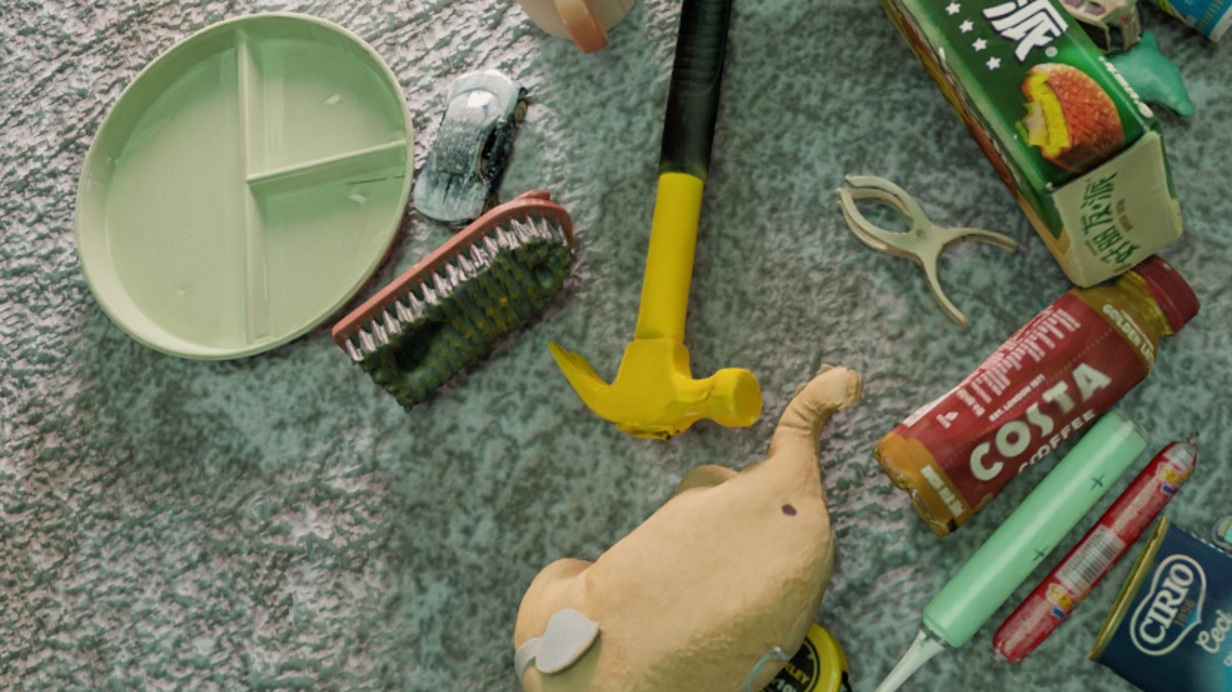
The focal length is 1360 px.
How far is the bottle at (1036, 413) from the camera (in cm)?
68.4
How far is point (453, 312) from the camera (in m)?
0.744
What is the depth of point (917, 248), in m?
0.724
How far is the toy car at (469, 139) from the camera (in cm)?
82.3
